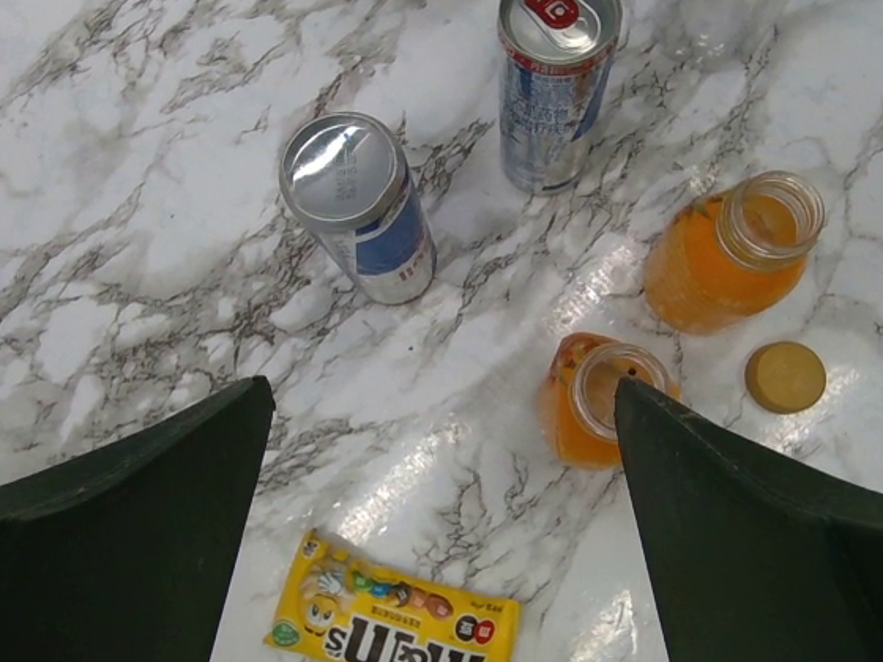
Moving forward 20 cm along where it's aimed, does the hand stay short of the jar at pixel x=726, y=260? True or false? False.
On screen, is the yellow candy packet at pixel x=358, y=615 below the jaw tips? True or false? True.
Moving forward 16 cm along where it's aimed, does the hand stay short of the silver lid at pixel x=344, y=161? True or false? False.
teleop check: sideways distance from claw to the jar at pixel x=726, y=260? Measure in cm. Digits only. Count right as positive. 12.0
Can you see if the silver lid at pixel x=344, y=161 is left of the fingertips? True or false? True.
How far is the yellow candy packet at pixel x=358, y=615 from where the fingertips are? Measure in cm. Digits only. 21.5
